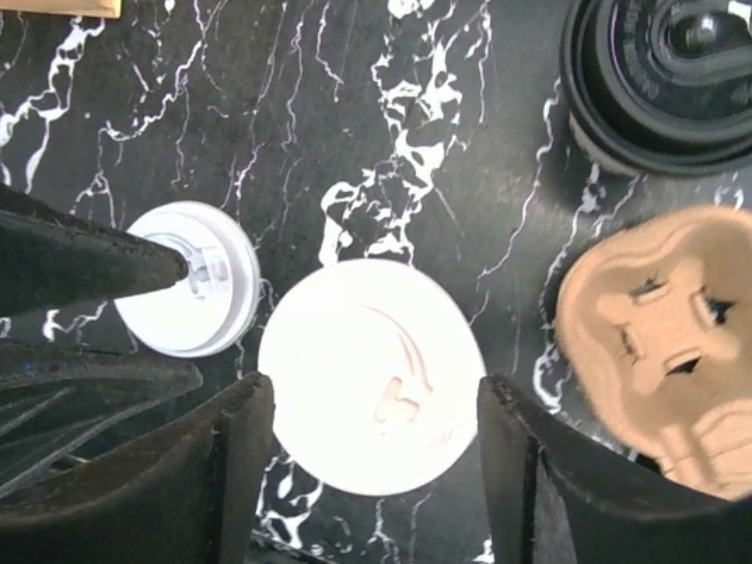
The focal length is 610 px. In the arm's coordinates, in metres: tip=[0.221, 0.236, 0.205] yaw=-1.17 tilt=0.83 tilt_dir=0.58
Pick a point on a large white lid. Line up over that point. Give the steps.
Large white lid: pixel (370, 361)
Going straight down, the gripper lands at: (415, 353)
Gap right in the image: about -0.018 m
Gap up in the image: about -0.003 m
Image right, in the arm's axes = (cos(yaw), sin(yaw)) = (cos(-1.17), sin(-1.17)) = (0.390, -0.921)
Image up, in the arm's axes = (-sin(yaw), cos(yaw)) = (0.921, 0.390)
Move = gap right * image right + gap up * image up = -0.018 * (0.390, -0.921) + (-0.003) * (0.921, 0.390) = (-0.010, 0.015) m
Goal = tip + move = (0.221, 0.236) + (-0.010, 0.015) = (0.211, 0.251) m
Length of the move = sqrt((-0.010)^2 + 0.015^2) = 0.018 m
Lined up before the move (within 0.02 m)? 0.018 < 0.02, so yes
